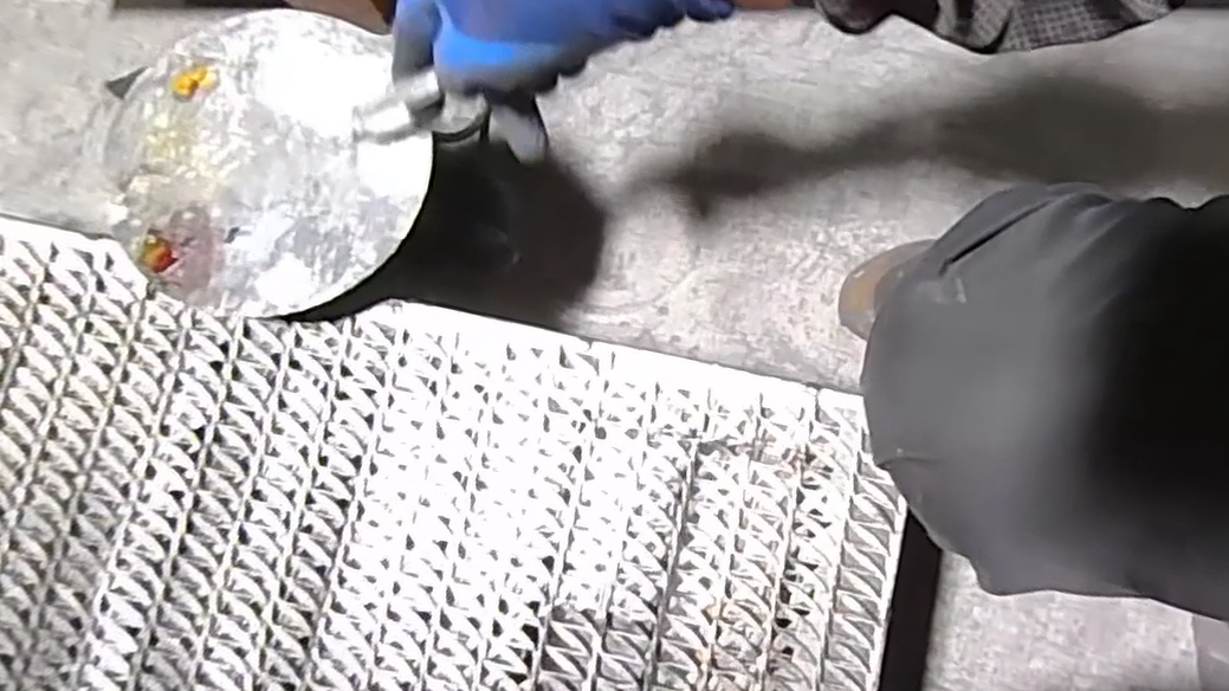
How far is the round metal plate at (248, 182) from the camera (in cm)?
41.9
